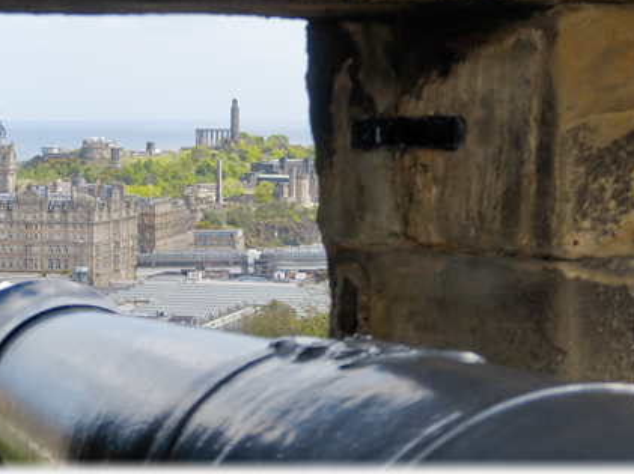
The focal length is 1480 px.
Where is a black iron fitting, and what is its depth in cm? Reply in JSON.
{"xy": [408, 133], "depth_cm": 274.5}
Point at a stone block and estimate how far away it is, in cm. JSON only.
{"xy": [541, 312], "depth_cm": 254.7}
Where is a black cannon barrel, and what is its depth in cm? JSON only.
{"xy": [265, 395], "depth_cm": 189.5}
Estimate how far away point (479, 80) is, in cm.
262.3
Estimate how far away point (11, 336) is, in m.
2.67
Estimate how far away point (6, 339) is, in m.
2.66
